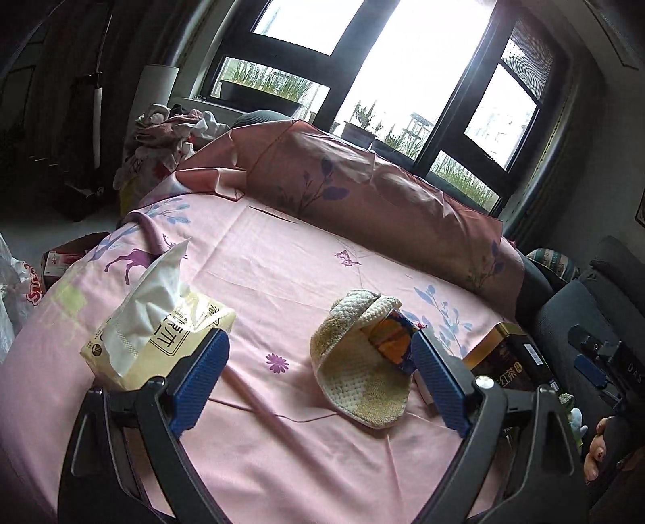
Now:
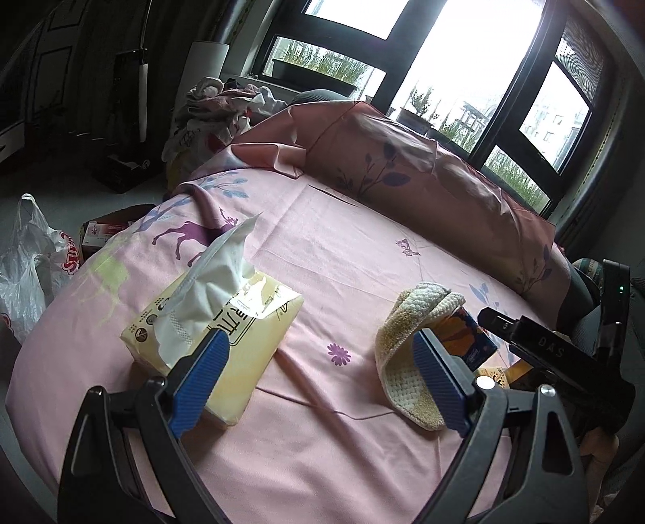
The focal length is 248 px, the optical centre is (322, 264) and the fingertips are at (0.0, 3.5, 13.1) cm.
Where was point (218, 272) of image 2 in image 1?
[155, 293]
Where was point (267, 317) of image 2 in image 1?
[200, 330]
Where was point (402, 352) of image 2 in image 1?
[335, 356]
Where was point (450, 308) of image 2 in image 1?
[384, 311]
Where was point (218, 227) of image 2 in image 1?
[161, 253]
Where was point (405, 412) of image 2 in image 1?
[348, 412]
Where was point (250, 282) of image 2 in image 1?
[186, 301]
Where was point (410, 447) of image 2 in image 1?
[358, 445]
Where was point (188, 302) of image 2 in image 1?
[131, 320]
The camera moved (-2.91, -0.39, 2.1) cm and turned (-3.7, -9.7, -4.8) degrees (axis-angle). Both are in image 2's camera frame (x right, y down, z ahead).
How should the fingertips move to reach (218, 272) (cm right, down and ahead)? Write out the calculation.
Match in image 1: (155, 293)
Lens distortion: too large to triangulate
Depth by eye ≈ 14.8 cm
Right of the camera ≈ -6.7 cm
Down from the camera ≈ 0.5 cm
Offset = (right, down, depth) - fingertips = (-6.7, 0.5, 14.8) - (0.0, 3.5, 13.1) = (-6.7, -3.0, 1.7) cm
If I closed now, would that point be between the fingertips? no
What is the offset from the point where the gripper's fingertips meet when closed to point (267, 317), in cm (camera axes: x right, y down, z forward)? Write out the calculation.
Match in image 1: (200, 330)
Lens distortion: too large to triangulate
Depth by eye ≈ 16.4 cm
Right of the camera ≈ -3.8 cm
Down from the camera ≈ 3.6 cm
Offset = (right, down, depth) - fingertips = (-3.8, 3.6, 16.4) - (0.0, 3.5, 13.1) = (-3.8, 0.1, 3.3) cm
If I closed now, would that point be between the fingertips? no
